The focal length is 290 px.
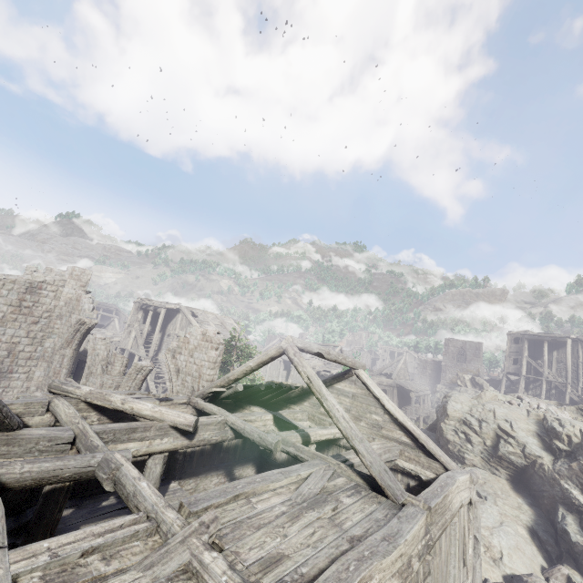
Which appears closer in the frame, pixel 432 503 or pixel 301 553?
pixel 301 553

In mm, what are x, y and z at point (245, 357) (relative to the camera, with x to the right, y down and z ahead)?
(-3489, 5009, 22109)

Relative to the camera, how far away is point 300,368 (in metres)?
9.25

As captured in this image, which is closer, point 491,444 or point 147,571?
point 147,571

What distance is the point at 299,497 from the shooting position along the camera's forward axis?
5.98 metres

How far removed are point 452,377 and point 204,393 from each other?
178ft

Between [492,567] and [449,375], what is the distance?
156 ft

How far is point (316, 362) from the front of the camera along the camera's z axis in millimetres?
41281

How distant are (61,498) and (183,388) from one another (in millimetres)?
7850

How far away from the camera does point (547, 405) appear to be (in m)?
19.1

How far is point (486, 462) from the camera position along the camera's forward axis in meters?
16.9

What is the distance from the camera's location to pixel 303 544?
182 inches

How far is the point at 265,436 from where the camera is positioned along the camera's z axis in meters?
9.19

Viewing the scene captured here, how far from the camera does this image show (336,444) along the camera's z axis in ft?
41.1

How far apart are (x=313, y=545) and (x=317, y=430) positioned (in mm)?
6456

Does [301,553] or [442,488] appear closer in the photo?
[301,553]

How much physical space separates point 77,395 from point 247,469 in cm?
910

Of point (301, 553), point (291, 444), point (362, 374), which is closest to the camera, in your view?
point (301, 553)

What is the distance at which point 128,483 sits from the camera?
5.22 metres

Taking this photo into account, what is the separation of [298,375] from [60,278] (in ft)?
98.6

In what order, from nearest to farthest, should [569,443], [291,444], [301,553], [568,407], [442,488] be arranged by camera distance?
[301,553] → [442,488] → [291,444] → [569,443] → [568,407]

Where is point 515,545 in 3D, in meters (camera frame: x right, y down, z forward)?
(9.61, 10.90, 12.52)

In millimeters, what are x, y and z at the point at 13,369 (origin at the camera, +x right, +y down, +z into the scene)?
(-18422, 5156, 19297)
